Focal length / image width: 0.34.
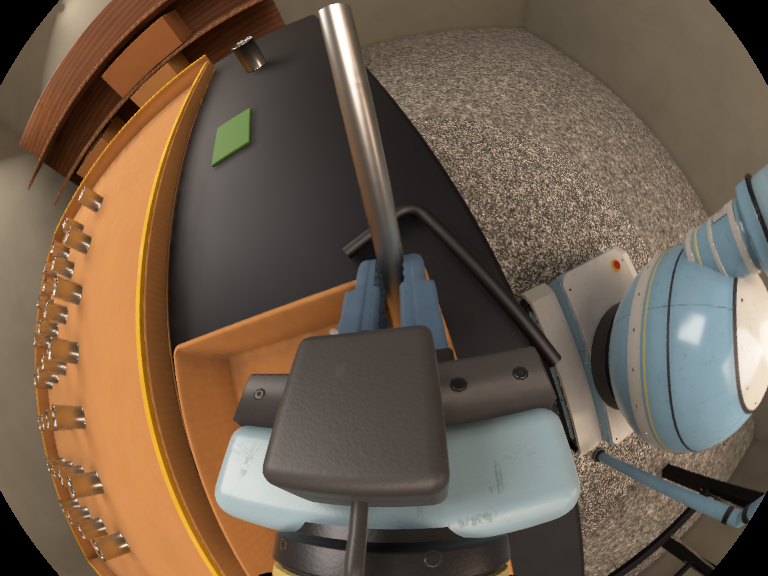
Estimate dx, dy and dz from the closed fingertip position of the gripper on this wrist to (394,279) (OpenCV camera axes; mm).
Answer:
(0, 2, -6)

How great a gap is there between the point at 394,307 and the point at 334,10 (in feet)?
0.56

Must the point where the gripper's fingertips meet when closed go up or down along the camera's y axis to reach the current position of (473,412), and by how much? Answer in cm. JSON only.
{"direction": "down", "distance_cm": 3.8}

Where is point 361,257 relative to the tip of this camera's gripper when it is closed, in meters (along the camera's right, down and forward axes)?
(-0.030, -0.025, 0.117)

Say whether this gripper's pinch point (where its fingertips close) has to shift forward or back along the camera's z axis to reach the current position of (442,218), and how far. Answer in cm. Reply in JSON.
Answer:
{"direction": "forward", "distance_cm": 11.3}

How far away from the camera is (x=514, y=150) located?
1.09 meters

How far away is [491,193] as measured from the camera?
105.0 centimetres

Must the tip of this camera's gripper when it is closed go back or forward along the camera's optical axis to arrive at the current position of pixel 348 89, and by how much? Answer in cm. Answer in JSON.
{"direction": "back", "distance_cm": 6.6}

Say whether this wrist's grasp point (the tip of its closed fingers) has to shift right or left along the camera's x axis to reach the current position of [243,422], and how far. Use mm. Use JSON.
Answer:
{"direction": "left", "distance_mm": 49}

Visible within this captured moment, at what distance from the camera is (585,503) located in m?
0.61

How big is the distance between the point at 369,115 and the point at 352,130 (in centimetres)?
1.1

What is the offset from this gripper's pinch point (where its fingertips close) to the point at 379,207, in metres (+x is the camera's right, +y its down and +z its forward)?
(-0.008, -0.033, -0.031)

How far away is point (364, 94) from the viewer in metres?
0.10

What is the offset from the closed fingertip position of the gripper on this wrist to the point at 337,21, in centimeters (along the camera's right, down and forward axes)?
(-2.6, -11.1, -8.7)

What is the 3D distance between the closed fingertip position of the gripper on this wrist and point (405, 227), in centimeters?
13.2

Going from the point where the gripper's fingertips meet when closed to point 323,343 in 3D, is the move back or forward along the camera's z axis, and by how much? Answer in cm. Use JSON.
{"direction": "back", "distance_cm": 10.2}

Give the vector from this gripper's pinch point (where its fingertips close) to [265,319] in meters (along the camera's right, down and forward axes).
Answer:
(-0.094, 0.030, 0.021)

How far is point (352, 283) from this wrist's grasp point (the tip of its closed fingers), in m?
0.03

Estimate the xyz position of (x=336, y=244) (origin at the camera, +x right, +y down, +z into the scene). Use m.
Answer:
(-0.053, -0.048, 0.284)
